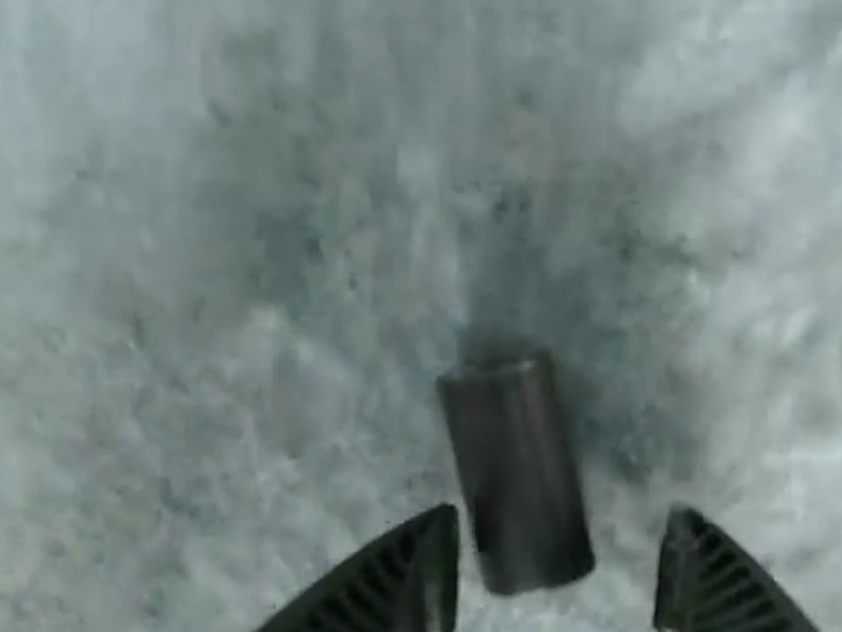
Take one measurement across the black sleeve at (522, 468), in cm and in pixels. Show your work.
True size ~ 1.9 cm
Edges: (461, 484), (575, 456)
Size in the image = sqrt((575 - 461)**2 + (484 - 456)**2) = 117 px
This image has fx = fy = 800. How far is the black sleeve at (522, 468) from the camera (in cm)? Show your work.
Distance from the camera = focal length * true size / size in the image = 800 * 1.9 / 117 = 13.0 cm
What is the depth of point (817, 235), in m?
0.138
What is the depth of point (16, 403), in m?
0.131
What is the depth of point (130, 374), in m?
0.132
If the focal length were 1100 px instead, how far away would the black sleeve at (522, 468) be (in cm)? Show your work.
Distance from the camera = focal length * true size / size in the image = 1100 * 1.9 / 117 = 17.9 cm
